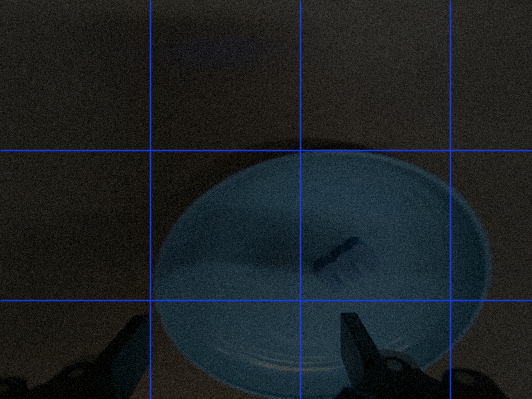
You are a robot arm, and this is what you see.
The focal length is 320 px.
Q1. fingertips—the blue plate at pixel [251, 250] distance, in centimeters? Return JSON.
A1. {"value_cm": 4.4}

